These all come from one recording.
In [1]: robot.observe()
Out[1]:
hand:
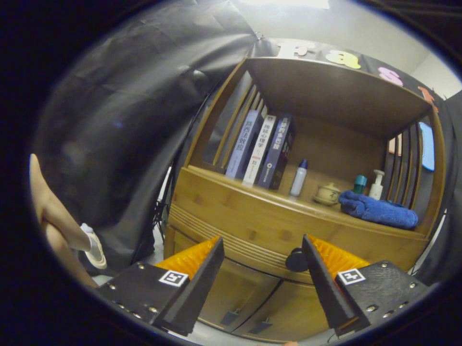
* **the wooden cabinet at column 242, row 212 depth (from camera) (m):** 0.243
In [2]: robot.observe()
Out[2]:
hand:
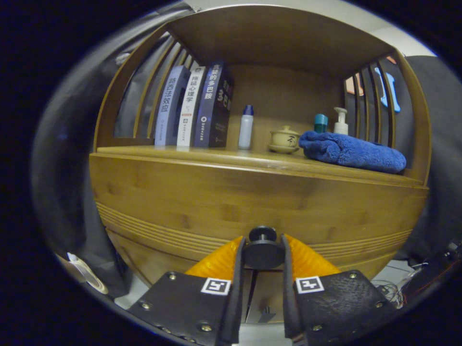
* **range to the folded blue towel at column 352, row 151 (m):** 0.160
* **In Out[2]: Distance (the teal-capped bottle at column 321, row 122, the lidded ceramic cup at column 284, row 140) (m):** 0.127
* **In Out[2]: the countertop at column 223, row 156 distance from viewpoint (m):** 0.147
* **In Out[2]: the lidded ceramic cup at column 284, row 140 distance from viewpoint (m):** 0.362
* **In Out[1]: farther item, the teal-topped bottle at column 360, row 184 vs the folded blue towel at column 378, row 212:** teal-topped bottle
